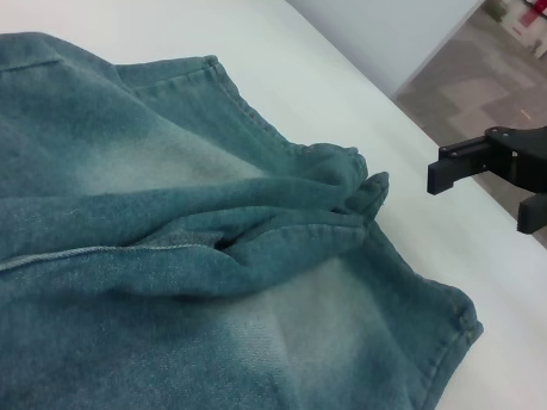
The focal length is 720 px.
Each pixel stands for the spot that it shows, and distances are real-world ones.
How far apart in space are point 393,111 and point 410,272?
1.244 ft

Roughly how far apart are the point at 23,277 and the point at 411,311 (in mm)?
286

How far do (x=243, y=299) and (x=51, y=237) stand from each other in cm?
11.5

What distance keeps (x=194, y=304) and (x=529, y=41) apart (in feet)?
17.080

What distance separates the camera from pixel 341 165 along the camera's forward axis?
52.5 centimetres

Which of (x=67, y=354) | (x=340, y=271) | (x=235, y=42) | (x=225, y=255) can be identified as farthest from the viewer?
(x=235, y=42)

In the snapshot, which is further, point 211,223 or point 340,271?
point 340,271

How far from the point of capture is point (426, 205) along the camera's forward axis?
0.692m

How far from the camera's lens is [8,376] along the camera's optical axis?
0.264m

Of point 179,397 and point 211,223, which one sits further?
point 211,223

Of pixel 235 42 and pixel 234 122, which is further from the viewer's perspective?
pixel 235 42

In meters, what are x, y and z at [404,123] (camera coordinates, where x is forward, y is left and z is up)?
(0.842, -0.151, 0.095)

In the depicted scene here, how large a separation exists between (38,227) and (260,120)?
308mm

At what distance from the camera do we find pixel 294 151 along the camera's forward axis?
0.571 metres

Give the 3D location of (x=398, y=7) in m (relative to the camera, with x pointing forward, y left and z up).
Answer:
(0.862, -0.148, 0.235)

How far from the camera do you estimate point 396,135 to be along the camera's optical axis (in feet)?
2.590

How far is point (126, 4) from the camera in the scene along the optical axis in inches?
23.59

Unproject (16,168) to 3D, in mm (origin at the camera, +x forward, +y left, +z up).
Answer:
(355, 126, 18)

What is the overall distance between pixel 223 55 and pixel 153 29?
0.077m

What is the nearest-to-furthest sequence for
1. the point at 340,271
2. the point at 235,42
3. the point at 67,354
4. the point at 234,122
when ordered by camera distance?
the point at 67,354, the point at 340,271, the point at 234,122, the point at 235,42

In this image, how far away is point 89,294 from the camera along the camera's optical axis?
0.308m

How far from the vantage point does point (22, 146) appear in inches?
14.50

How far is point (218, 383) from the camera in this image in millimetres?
329
